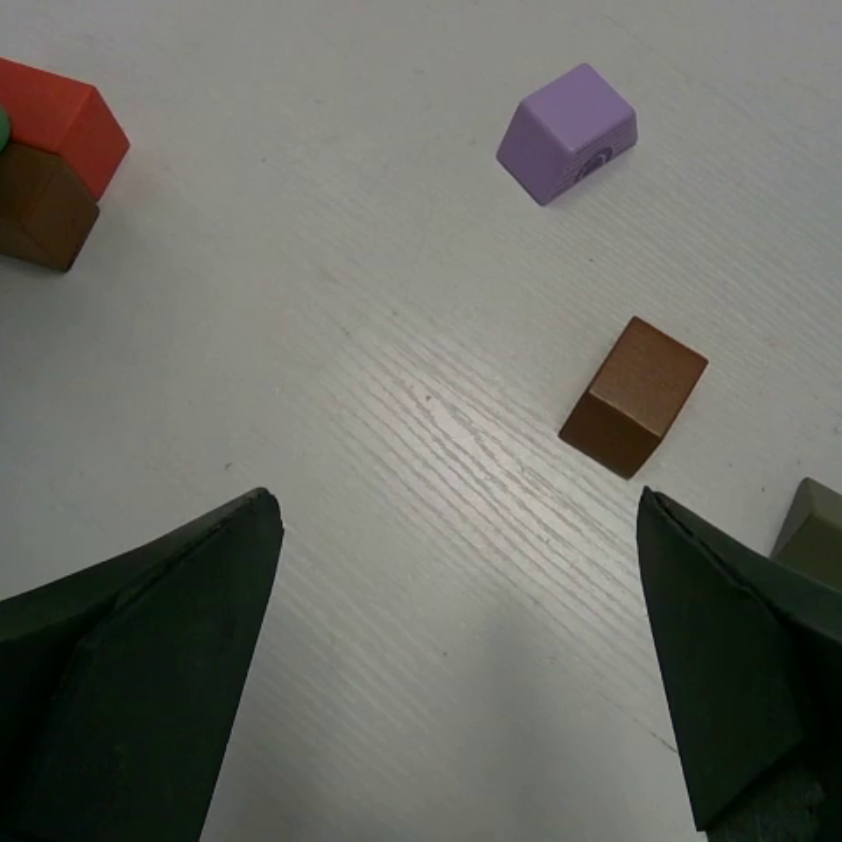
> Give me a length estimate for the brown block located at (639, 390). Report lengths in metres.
0.047 m
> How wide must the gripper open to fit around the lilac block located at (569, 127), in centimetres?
4.9 cm
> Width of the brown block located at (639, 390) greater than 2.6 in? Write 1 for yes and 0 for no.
0
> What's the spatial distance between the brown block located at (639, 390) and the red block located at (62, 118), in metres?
0.217 m
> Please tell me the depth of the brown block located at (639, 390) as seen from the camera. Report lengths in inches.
8.8 in
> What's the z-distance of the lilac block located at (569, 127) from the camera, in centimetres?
25.2 cm
